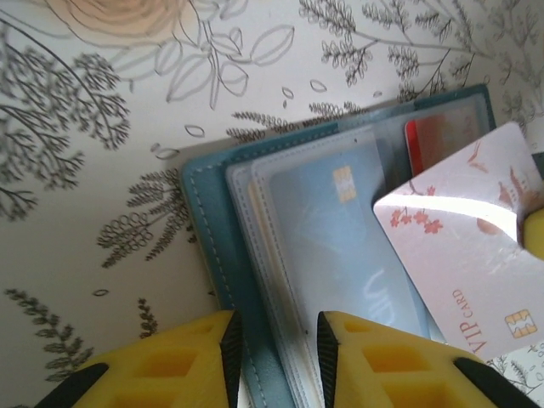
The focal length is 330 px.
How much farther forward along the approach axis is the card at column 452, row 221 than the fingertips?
1.3in forward.

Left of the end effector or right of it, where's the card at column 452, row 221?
The card at column 452, row 221? right.

